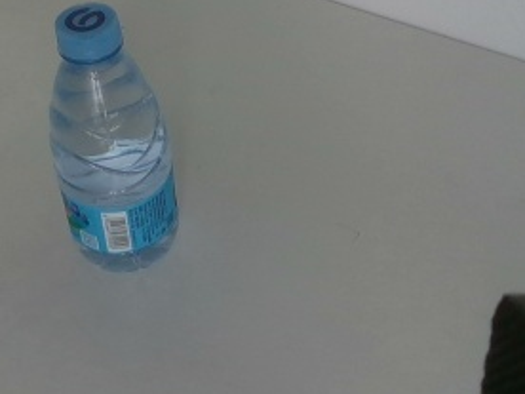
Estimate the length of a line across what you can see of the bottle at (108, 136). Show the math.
True span ≈ 5.9 cm
Edges: (51, 148), (163, 125)
Span in the image = √((163 - 51)² + (148 - 125)²) = 114 px
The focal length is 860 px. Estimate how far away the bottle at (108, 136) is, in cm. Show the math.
Depth = focal length × true span / span in the image = 860 × 5.9 / 114 = 44.5 cm
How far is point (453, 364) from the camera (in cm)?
44.6
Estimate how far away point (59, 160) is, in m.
0.449
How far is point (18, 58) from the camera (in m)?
0.674
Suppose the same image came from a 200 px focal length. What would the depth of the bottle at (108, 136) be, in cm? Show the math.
Depth = focal length × true span / span in the image = 200 × 5.9 / 114 = 10.4 cm
